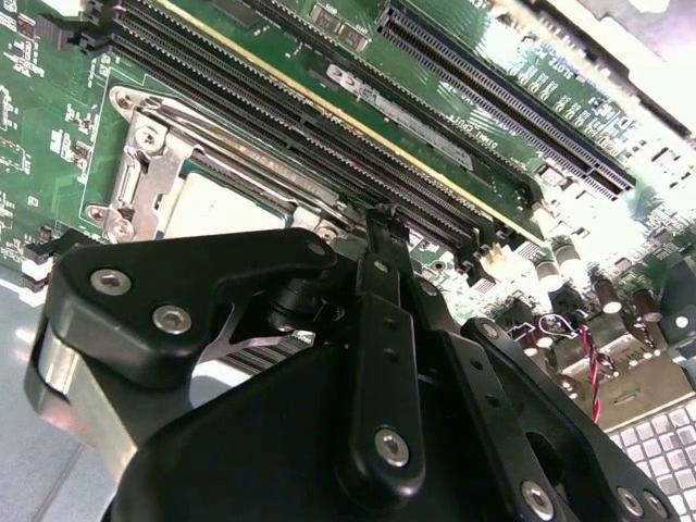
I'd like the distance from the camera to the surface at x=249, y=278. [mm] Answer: Somewhere near 93mm.
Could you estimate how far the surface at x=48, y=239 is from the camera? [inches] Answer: Roughly 7.4in.
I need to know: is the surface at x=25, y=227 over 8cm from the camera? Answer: yes
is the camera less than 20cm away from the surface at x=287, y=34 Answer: yes
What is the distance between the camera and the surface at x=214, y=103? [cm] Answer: That's 13.5cm.
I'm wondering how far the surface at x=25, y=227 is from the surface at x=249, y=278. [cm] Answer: Somewhere around 15.3cm.
